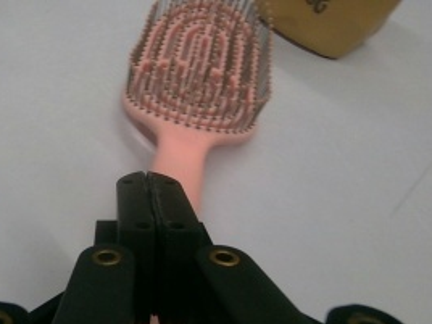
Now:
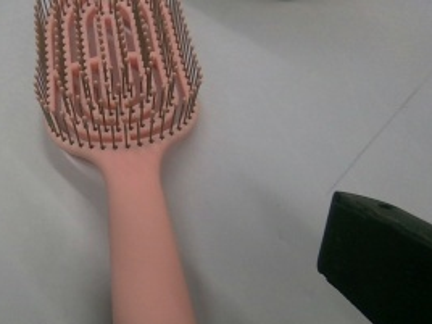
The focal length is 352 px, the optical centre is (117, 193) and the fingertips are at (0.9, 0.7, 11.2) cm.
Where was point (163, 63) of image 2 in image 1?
[239, 86]
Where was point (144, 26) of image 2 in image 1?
[234, 55]
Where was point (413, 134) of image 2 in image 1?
out of view
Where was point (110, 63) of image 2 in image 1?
[195, 69]
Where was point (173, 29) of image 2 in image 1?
[256, 68]
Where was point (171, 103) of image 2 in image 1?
[234, 115]
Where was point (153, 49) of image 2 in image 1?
[235, 74]
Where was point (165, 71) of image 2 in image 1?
[238, 92]
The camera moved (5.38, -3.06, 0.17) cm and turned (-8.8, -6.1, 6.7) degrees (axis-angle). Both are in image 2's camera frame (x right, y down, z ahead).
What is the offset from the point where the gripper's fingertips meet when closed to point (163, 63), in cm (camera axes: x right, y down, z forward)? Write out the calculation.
In image 1: (239, 86)
Lens distortion: small
Corrected for the turn = (239, 86) rotated by (8.8, 6.1, -6.7) degrees = (274, -1)
Shift in x = 274 − 163 = 111 px
Pixels from centre = 274 − 117 = 157 px
Depth = (focal length × move right − pixels from centre × move ahead) / shift = (352 × 5.38 − 157 × 0.17) / 111 = (1893.76 − 26.69) / 111 = 1867.07 / 111 = 16.8 cm
Right of the camera = (x − centre x) × depth / focal length = (163 − 117) × 16.8 / 352 = 2.2 cm
Down from the camera = (y − centre y) × depth / focal length = (63 − 193) × 16.8 / 352 = -6.2 cm
Offset = (right, down, depth) − fingertips = (2.2, -6.2, 16.8) − (0.9, 0.7, 11.2) = (1.3, -6.9, 5.6) cm
If I closed now, would that point be between the fingertips? no
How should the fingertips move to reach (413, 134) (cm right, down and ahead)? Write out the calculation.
In image 1: out of view, so can't triangulate
Depth ≈ 15.4 cm
Right of the camera ≈ 13.1 cm
Down from the camera ≈ -2.6 cm
Offset = (right, down, depth) − fingertips = (13.1, -2.6, 15.4) − (0.9, 0.7, 11.2) = (12.2, -3.3, 4.2) cm
If I closed now, would that point be between the fingertips? no
